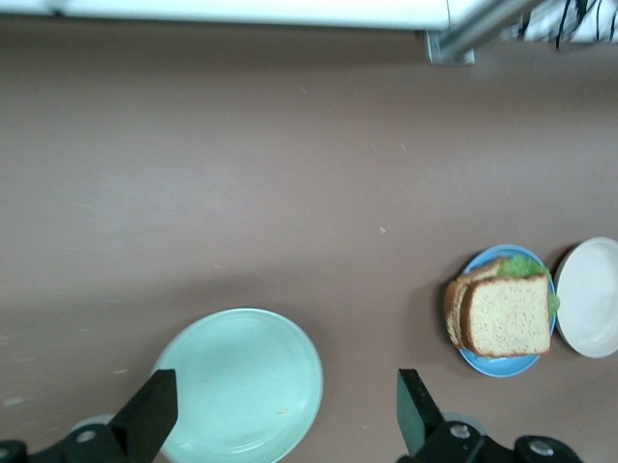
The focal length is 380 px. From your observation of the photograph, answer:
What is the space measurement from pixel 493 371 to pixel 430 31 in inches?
19.28

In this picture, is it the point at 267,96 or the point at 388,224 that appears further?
the point at 388,224

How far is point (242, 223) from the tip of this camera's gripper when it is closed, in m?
0.300

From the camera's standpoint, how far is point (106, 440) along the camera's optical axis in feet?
0.333

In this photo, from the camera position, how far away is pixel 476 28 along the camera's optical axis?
1.528ft

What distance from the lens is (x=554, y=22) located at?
572 millimetres

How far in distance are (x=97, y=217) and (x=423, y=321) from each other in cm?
43.3

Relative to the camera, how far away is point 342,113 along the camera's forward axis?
1.580 ft

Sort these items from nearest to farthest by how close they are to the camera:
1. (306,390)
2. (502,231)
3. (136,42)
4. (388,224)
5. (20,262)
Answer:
(20,262) → (136,42) → (306,390) → (388,224) → (502,231)

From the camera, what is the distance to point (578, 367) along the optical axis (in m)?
0.629

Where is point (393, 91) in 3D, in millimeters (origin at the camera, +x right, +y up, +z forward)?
(110, 196, 504)

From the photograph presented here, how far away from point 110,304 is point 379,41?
1.519 feet

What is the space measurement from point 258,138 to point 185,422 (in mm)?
340

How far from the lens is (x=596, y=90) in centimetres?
62.6

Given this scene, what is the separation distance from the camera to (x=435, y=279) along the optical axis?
1.749 feet

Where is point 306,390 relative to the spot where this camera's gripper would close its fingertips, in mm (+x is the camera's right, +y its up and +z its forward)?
(4, -129, 296)

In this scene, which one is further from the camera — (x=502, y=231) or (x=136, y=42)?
(x=502, y=231)

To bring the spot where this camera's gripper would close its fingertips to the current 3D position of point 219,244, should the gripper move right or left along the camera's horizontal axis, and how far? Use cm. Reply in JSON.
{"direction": "left", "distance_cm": 9.7}

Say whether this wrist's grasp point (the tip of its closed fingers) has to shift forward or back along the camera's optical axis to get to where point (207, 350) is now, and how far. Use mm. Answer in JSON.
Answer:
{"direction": "forward", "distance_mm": 265}

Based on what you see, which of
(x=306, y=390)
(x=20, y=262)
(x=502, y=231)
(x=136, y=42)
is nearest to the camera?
(x=20, y=262)

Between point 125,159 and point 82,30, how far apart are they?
0.453 ft

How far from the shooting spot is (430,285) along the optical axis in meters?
0.531

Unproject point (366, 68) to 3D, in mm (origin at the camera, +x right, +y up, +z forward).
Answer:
(72, 220, 491)

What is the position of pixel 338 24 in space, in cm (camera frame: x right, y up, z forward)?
(3.2, 25.9, 45.6)

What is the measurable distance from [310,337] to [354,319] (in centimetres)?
6.4

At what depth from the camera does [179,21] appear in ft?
1.371

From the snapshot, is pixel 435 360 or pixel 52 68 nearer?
pixel 52 68
